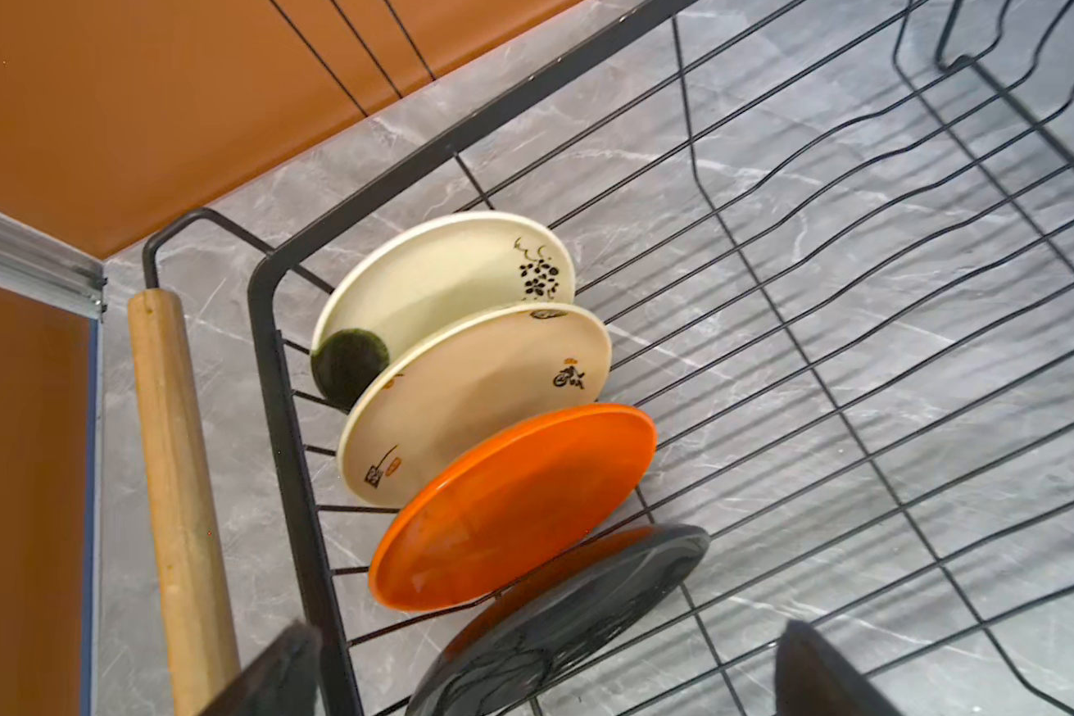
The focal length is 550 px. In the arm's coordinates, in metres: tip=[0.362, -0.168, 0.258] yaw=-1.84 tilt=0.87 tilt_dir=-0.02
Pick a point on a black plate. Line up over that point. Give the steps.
Black plate: at (602, 584)
Going straight down, the gripper lands at: (649, 601)
Gap right in the picture ≈ -0.010 m
Gap up in the picture ≈ 0.009 m
Picture right, in the arm's axes = (cos(yaw), sin(yaw)) = (cos(-1.84), sin(-1.84)) = (-0.266, -0.964)
Picture up, in the arm's axes = (-sin(yaw), cos(yaw)) = (0.964, -0.266)
Move = gap right × picture right + gap up × picture up = -0.010 × (-0.266, -0.964) + 0.009 × (0.964, -0.266) = (0.011, 0.007) m
New position = tip + move = (0.362, -0.168) + (0.011, 0.007) = (0.373, -0.161) m
Length of the move = √(0.011² + 0.007²) = 0.013 m
Lined up before moving (within 0.02 m)? 0.013 < 0.02, so yes
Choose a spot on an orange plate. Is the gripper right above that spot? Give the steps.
Orange plate: at (537, 485)
Going straight down, the gripper lands at: (649, 601)
Gap right in the picture ≈ -0.051 m
Gap up in the picture ≈ 0.051 m
Picture right, in the arm's axes = (cos(yaw), sin(yaw)) = (cos(-1.84), sin(-1.84)) = (-0.266, -0.964)
Picture up, in the arm's axes = (-sin(yaw), cos(yaw)) = (0.964, -0.266)
Move = gap right × picture right + gap up × picture up = -0.051 × (-0.266, -0.964) + 0.051 × (0.964, -0.266) = (0.063, 0.036) m
New position = tip + move = (0.362, -0.168) + (0.063, 0.036) = (0.425, -0.132) m
Length of the move = √(0.063² + 0.036²) = 0.073 m
Lined up (within 0.02 m)? 0.073 ≥ 0.02, so no
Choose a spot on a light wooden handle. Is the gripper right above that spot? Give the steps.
Light wooden handle: at (198, 614)
Going straight down, the gripper lands at: (649, 601)
Gap right in the picture ≈ -0.126 m
Gap up in the picture ≈ 0.002 m
Picture right, in the arm's axes = (cos(yaw), sin(yaw)) = (cos(-1.84), sin(-1.84)) = (-0.266, -0.964)
Picture up, in the arm's axes = (-sin(yaw), cos(yaw)) = (0.964, -0.266)
Move = gap right × picture right + gap up × picture up = -0.126 × (-0.266, -0.964) + 0.002 × (0.964, -0.266) = (0.035, 0.121) m
New position = tip + move = (0.362, -0.168) + (0.035, 0.121) = (0.397, -0.047) m
Length of the move = √(0.035² + 0.121²) = 0.126 m
Lined up (within 0.02 m)? 0.126 ≥ 0.02, so no
